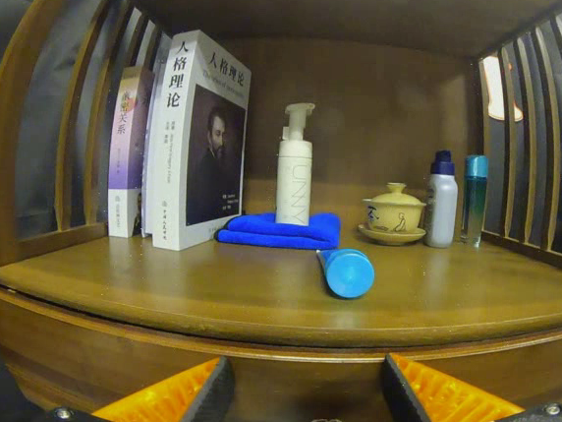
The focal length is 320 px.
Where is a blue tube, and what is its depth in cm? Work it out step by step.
Position in the image: (348, 266)
Endpoints: (324, 275), (373, 271)
Size in the image = √((373 - 324)² + (275 - 271)²) = 49 px
Physical size ≈ 3.2 cm
Depth = focal length · physical size / size in the image = 320 · 3.2 / 49 = 20.9 cm
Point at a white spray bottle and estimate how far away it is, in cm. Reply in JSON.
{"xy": [295, 148], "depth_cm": 39.3}
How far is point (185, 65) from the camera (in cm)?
27.6
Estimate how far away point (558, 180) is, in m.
0.283
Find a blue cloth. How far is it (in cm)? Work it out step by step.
Position in the image: (255, 229)
Endpoints: (218, 231), (339, 231)
Size in the image = 339 - 218 = 121 px
Physical size ≈ 14.0 cm
Depth = focal length · physical size / size in the image = 320 · 14.0 / 121 = 37.0 cm
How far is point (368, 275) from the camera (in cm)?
20.4
